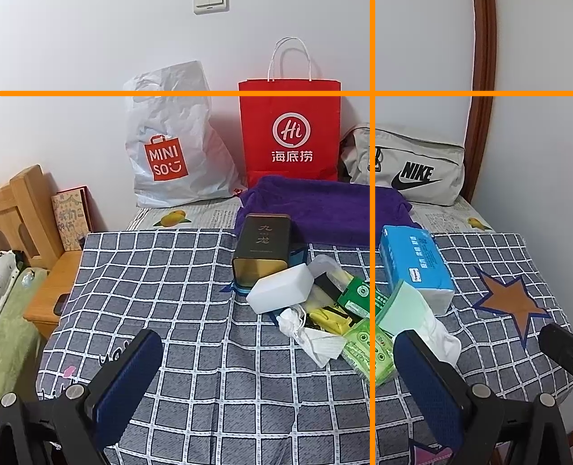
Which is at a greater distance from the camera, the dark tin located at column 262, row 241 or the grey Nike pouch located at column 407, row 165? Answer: The grey Nike pouch
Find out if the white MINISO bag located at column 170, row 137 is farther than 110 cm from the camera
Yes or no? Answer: No
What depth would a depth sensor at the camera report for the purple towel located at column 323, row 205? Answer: Roughly 62 cm
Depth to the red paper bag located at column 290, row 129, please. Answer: Roughly 61 cm
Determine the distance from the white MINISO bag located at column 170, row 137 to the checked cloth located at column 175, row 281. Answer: Roughly 29 cm
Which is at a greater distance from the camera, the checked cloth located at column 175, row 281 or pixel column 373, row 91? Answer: Pixel column 373, row 91
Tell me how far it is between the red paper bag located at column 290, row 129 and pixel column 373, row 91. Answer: Roughly 29 cm
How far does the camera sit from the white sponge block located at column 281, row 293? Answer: Roughly 34 cm
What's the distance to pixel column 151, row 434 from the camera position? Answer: Roughly 22 cm
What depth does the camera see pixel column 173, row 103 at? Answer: Roughly 48 cm
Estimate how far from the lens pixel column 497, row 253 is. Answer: Roughly 47 cm
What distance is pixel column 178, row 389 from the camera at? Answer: Roughly 27 cm
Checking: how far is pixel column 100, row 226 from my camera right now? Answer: Roughly 82 cm
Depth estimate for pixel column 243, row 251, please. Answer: Roughly 39 cm
